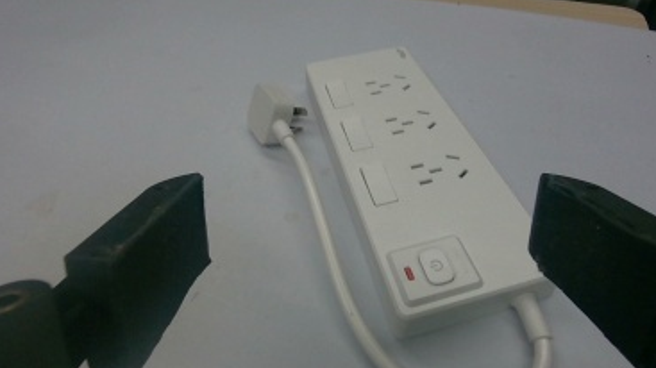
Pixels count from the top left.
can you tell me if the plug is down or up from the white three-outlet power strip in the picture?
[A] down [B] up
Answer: B
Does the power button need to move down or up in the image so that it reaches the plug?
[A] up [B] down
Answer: A
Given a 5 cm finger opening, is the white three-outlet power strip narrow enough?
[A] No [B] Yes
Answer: A
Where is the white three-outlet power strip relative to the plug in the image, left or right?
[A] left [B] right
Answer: B
